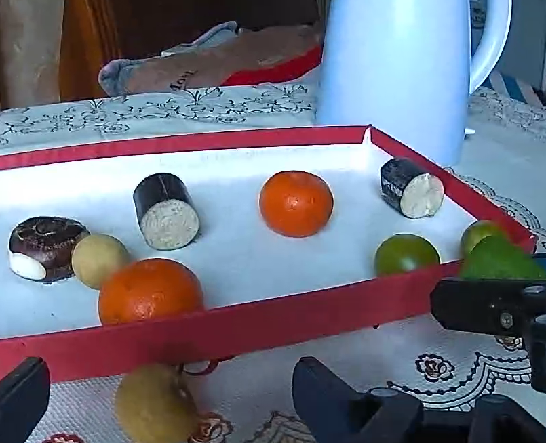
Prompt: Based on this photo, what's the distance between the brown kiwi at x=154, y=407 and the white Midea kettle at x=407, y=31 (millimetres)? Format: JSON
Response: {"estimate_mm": 369}

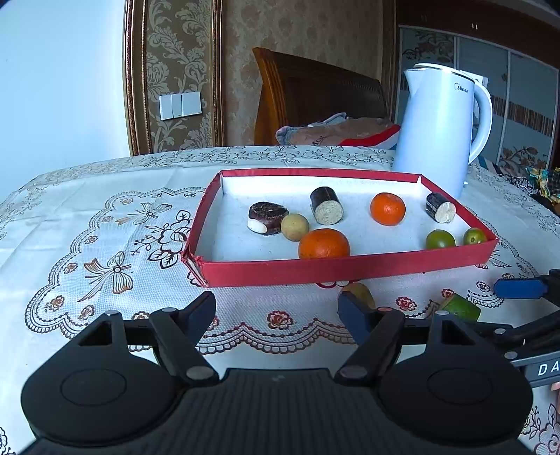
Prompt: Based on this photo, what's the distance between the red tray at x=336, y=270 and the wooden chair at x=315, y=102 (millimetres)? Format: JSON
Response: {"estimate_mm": 1389}

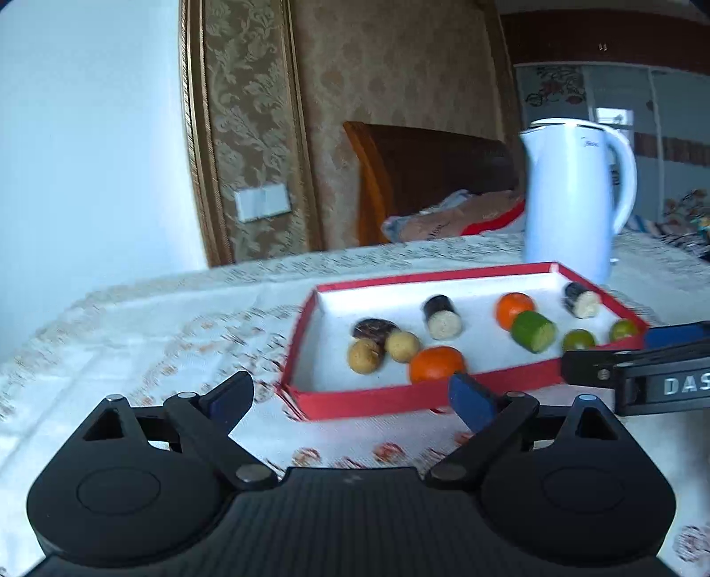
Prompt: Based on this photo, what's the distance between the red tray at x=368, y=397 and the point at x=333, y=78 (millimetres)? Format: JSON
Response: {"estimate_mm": 1284}

